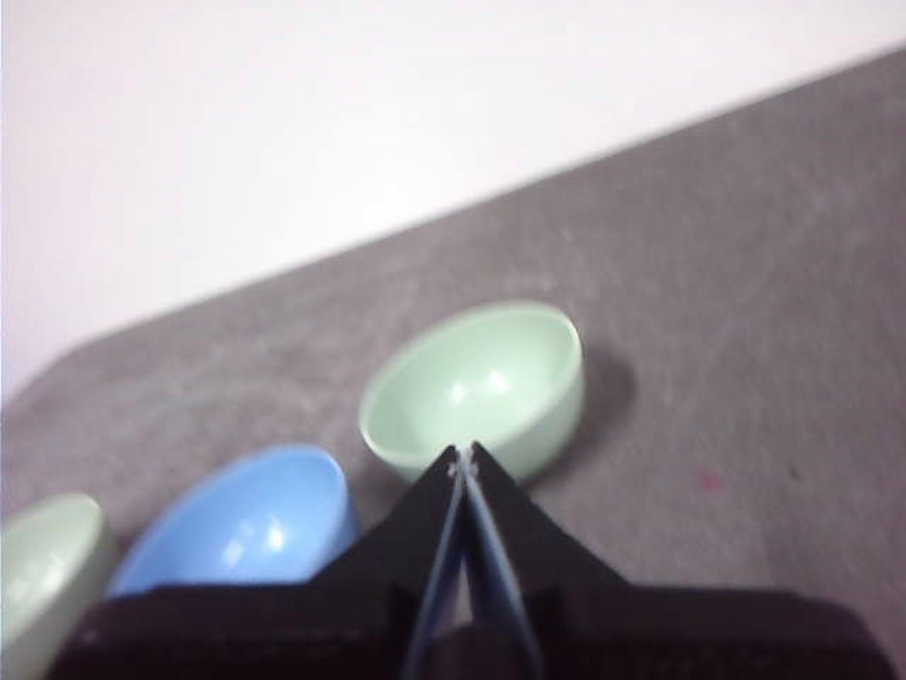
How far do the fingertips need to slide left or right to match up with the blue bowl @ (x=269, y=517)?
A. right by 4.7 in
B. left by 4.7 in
B. left by 4.7 in
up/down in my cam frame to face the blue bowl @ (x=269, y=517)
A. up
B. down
B. down
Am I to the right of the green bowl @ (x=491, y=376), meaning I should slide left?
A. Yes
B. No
B. No
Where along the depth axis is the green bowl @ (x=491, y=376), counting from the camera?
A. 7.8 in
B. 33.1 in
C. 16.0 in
C. 16.0 in
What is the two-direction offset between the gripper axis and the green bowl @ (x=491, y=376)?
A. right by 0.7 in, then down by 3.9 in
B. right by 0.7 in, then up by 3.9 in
A. right by 0.7 in, then down by 3.9 in
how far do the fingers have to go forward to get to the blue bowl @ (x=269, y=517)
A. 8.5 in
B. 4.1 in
A. 8.5 in
